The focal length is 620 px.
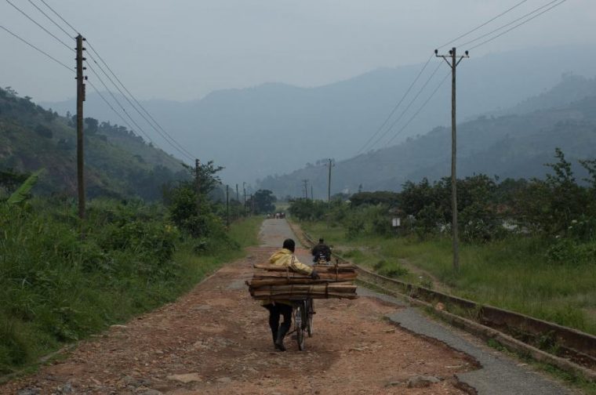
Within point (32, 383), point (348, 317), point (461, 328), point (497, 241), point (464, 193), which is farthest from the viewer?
point (464, 193)

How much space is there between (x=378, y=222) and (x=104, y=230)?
2969 centimetres

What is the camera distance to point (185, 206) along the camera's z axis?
111 feet

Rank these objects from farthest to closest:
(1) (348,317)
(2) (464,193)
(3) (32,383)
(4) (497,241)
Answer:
1. (2) (464,193)
2. (4) (497,241)
3. (1) (348,317)
4. (3) (32,383)

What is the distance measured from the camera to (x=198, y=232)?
112ft

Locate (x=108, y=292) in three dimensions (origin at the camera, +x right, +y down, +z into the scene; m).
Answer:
(-4.11, 2.07, 13.56)

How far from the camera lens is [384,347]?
10.3 meters

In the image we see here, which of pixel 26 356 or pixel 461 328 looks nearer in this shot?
pixel 26 356

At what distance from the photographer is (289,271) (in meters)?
9.77

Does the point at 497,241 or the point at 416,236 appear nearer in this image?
the point at 497,241

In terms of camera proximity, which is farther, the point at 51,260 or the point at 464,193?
the point at 464,193

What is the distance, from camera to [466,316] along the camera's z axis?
507 inches

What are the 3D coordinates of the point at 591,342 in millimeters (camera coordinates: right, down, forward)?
(4097, 2029, 8711)

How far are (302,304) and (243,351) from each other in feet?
4.06

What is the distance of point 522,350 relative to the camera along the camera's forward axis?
9031mm

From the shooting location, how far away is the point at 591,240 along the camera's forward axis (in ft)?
62.4

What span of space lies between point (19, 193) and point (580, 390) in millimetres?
13797

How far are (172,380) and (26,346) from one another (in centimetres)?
216

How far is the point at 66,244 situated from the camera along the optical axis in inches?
546

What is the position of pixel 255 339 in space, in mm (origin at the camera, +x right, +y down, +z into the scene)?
(-772, 2571, 11281)

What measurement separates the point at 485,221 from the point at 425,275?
7.15 meters

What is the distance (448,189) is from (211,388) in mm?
30557

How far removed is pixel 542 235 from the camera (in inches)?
861
